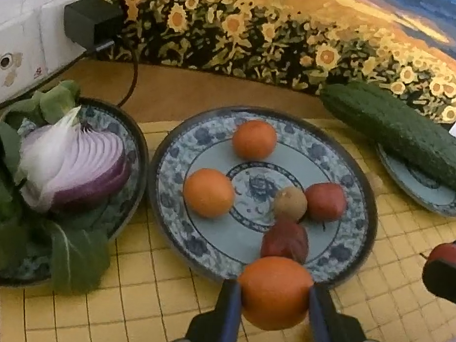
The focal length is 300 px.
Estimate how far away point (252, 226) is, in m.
0.216
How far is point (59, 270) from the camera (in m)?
0.138
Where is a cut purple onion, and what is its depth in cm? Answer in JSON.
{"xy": [77, 171], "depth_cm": 14.7}
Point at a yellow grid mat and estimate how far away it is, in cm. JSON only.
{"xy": [86, 318], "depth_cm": 15.2}
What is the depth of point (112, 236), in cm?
16.6
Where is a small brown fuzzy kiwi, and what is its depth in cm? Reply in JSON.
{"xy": [289, 201], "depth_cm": 21.2}
